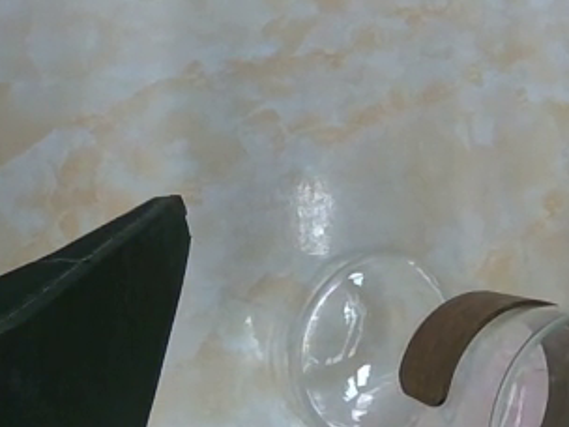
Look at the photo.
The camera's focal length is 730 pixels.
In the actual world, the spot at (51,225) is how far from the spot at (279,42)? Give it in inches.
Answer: Close to 5in.
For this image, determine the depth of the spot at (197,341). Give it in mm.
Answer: Depth: 306mm.
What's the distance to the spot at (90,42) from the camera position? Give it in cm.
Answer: Somewhere near 29cm.
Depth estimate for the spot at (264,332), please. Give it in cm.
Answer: That's 32cm.
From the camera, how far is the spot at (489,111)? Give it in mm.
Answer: Looks like 351mm.
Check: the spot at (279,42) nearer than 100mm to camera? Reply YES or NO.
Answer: NO
